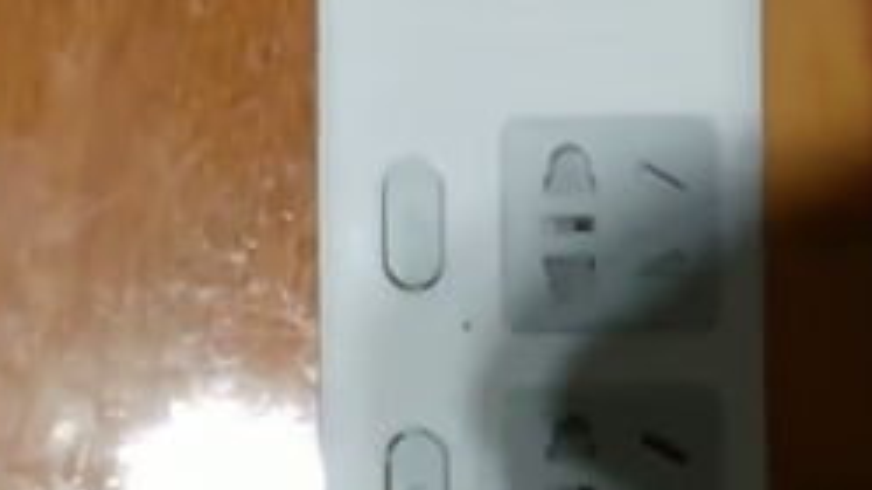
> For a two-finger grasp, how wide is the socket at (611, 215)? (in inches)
1.3 inches.
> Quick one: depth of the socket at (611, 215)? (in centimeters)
24.6 centimeters.
